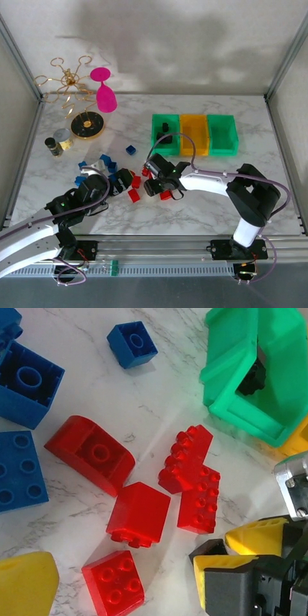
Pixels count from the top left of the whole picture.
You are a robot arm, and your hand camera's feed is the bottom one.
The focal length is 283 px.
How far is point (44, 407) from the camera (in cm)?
16.7
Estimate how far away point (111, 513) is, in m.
0.226
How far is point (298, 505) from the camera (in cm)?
17.8
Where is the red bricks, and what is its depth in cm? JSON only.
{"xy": [138, 513], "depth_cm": 20.7}
